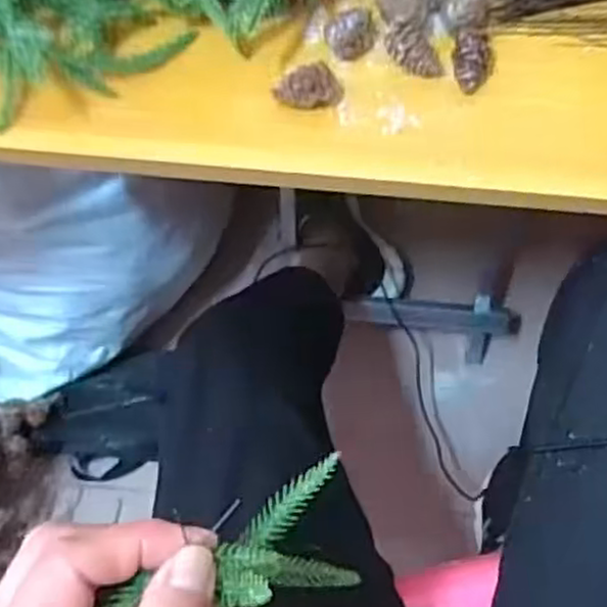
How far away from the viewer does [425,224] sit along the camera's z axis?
978 mm

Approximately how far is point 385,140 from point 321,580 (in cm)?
25.0

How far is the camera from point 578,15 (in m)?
0.457

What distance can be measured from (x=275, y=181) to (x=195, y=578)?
0.278 meters

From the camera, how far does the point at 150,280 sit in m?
0.803

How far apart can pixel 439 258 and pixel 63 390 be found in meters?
0.491

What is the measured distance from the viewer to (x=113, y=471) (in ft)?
2.822

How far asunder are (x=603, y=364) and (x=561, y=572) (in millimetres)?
129

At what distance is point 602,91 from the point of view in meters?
0.439

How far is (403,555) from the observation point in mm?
834

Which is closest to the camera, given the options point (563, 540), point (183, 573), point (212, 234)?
point (183, 573)

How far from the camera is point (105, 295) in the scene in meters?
0.788

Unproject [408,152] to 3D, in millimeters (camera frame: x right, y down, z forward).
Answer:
(62, -87, 434)

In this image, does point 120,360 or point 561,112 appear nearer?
point 561,112

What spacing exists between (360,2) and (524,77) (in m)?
0.113

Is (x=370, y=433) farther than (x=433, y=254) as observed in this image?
No

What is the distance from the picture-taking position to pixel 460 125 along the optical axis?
437 millimetres

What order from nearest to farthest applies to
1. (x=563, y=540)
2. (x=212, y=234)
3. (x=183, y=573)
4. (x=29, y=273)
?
(x=183, y=573), (x=563, y=540), (x=29, y=273), (x=212, y=234)

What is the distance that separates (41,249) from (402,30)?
1.359ft

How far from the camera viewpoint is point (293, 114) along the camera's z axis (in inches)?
17.72

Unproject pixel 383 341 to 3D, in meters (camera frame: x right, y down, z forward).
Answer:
(0.099, 0.047, 0.900)

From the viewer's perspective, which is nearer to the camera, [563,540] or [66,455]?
[563,540]

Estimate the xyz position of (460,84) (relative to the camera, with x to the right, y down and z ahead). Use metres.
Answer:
(0.093, -0.128, 0.437)
